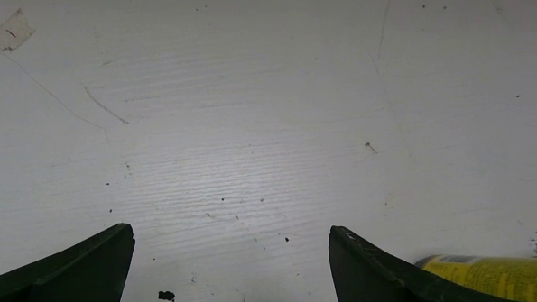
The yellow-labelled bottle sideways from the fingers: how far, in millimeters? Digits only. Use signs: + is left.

-130

